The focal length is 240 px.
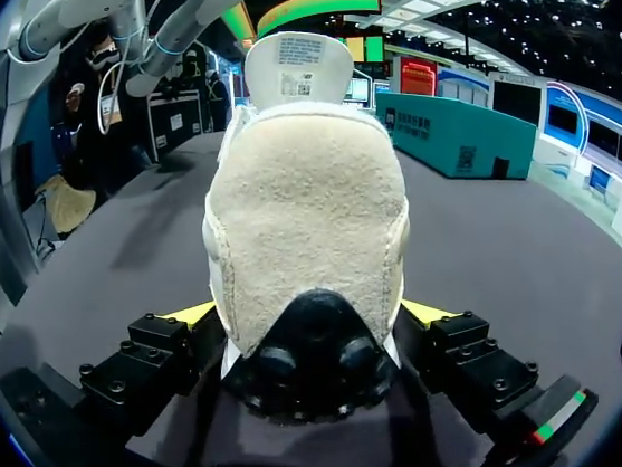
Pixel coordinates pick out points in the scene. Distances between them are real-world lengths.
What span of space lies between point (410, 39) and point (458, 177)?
809.2 cm

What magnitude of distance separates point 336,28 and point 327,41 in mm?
7960

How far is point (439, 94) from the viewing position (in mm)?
5559

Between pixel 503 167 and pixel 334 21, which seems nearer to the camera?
pixel 503 167

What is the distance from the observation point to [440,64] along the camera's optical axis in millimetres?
5259

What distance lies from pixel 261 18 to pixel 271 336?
8.27 metres

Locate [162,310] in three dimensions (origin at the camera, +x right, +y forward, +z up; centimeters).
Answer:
(-10.5, 13.9, -5.6)

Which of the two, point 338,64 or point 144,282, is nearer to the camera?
point 338,64

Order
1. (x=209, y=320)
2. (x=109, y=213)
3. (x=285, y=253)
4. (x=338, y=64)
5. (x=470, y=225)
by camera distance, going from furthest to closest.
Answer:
1. (x=109, y=213)
2. (x=470, y=225)
3. (x=338, y=64)
4. (x=209, y=320)
5. (x=285, y=253)

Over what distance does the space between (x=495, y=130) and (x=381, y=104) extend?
1.120 ft

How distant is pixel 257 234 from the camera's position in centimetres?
5.0

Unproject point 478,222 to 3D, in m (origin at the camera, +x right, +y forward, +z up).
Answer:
(0.202, 0.234, 0.010)

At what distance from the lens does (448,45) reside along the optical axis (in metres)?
4.84

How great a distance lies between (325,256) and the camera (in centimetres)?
5.1

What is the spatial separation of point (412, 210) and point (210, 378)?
0.26 metres

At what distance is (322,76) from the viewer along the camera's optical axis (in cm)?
14.1

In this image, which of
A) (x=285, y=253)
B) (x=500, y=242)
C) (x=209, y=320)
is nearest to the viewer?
(x=285, y=253)

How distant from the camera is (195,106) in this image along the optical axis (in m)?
2.17

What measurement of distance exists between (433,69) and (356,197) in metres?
7.95

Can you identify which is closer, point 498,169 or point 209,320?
point 209,320

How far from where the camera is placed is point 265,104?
0.14 m

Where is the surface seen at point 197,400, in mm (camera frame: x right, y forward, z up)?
(-59, 90, -89)

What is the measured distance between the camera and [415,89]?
5537 mm
